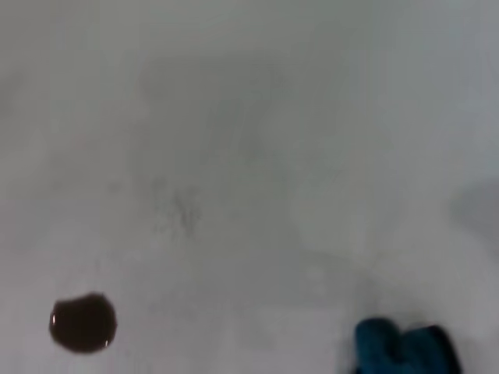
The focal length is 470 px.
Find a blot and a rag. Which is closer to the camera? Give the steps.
Blot: at (83, 322), depth ≈ 31.2 cm
Rag: at (404, 347), depth ≈ 26.7 cm
Depths: 26.7 < 31.2
Answer: rag
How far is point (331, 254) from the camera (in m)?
0.301
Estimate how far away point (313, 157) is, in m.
0.320
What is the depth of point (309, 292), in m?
0.297
